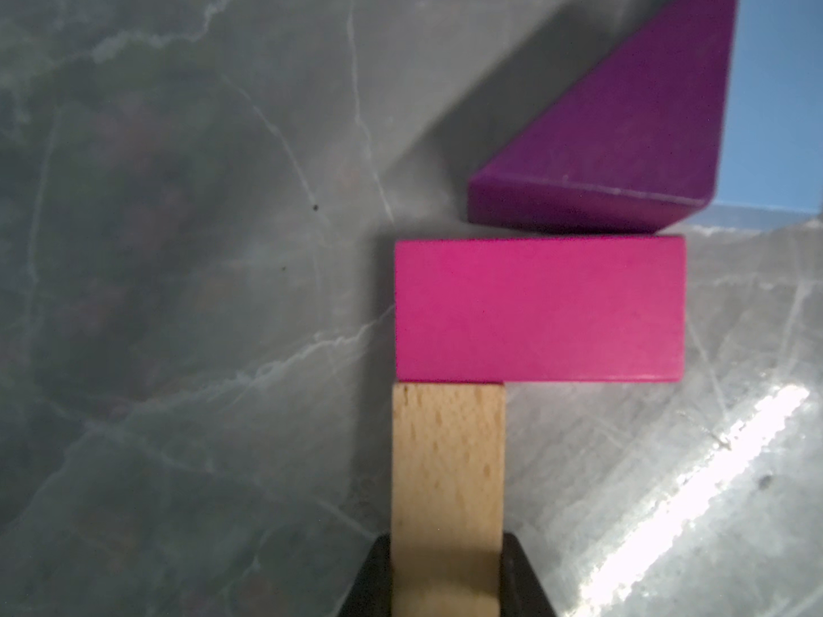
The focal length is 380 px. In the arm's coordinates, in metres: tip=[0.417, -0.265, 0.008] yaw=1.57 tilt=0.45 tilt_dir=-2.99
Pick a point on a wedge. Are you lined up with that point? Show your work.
Wedge: at (626, 132)
Where the gripper would land: (453, 553)
Offset right in the picture: about 0.033 m
Offset up in the picture: about 0.085 m
Picture right, in the arm's axes = (cos(yaw), sin(yaw)) = (cos(1.57), sin(1.57)) = (0.001, 1.000)
Picture up, in the arm's axes = (-sin(yaw), cos(yaw)) = (-1.000, 0.001)
Move = offset right * picture right + offset up * picture up = 0.033 * (0.001, 1.000) + 0.085 * (-1.000, 0.001) = (-0.085, 0.033) m
New position = tip + move = (0.417, -0.265) + (-0.085, 0.033) = (0.332, -0.232) m
Distance to move = sqrt((-0.085)^2 + 0.033^2) = 0.091 m
Lined up (within 0.02 m)? 0.091 >= 0.02, so no
